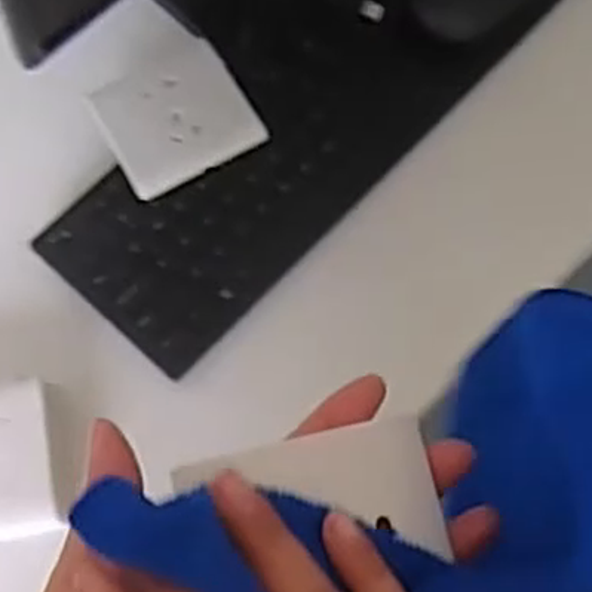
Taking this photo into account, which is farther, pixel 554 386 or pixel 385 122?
pixel 385 122

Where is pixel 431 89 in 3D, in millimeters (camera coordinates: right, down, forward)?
(84, -128, 654)

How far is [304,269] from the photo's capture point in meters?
0.636

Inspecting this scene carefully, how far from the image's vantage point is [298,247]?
638 mm

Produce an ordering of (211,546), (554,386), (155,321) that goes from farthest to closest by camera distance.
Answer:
(155,321) → (554,386) → (211,546)

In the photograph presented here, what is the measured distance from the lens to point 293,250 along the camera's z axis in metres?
0.638

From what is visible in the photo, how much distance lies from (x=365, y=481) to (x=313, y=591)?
0.048 metres

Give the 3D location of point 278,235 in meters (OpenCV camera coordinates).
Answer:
(-0.011, -0.037, 0.639)

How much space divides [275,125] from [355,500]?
361 mm

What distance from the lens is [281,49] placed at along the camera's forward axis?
2.185 ft

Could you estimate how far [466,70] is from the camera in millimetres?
664

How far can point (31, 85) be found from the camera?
681 mm

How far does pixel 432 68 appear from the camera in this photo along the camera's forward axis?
0.657 metres

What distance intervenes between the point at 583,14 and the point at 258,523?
505mm

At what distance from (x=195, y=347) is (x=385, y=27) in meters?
0.237

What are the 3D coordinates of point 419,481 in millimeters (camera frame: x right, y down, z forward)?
(41, 62, 349)

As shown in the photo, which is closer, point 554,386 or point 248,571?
point 248,571

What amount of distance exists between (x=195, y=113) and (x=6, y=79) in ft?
0.447

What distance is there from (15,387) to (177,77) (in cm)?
21.7

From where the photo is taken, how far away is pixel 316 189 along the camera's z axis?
0.643 metres

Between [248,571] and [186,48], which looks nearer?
[248,571]

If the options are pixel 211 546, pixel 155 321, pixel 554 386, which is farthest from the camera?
pixel 155 321

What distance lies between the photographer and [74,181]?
2.124 feet
